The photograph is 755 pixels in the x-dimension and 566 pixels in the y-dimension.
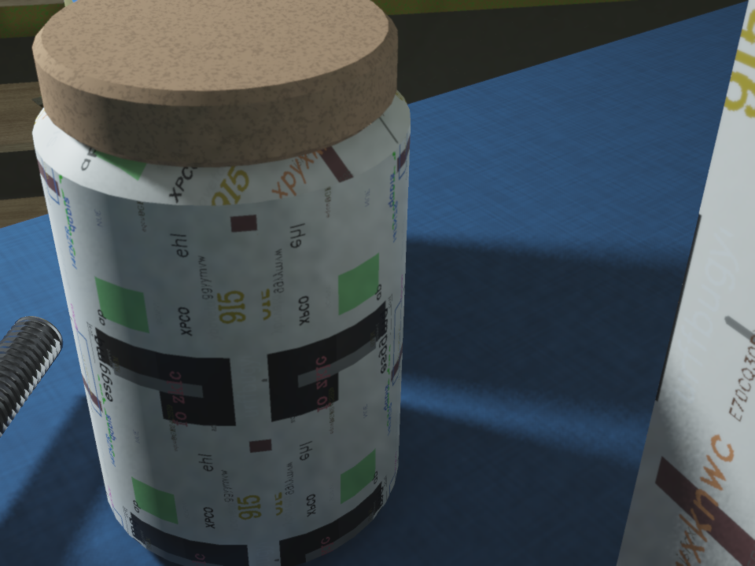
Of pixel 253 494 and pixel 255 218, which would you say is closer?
pixel 255 218

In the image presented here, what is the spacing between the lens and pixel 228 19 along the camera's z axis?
0.197 m

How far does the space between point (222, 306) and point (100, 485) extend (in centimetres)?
10.2

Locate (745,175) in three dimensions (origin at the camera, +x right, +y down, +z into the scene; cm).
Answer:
(5.3, -1.5, 13.7)

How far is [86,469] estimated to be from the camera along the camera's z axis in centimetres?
26.7

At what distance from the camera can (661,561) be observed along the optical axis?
0.179 metres

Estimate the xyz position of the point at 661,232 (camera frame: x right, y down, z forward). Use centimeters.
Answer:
(11.2, -2.0, 37.8)

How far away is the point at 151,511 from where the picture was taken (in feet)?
0.743

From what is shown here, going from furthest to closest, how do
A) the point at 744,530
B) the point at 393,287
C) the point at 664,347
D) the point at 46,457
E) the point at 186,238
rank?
the point at 664,347, the point at 46,457, the point at 393,287, the point at 186,238, the point at 744,530

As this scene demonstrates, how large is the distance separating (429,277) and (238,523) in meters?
0.149

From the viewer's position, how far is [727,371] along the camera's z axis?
15.1cm

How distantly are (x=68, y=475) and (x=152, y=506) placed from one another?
0.170 ft

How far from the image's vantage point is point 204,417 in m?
0.203

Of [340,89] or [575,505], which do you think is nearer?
[340,89]

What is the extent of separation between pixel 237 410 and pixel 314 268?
1.45 inches

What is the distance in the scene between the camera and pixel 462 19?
3199 mm

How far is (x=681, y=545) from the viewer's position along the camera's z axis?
17.2cm
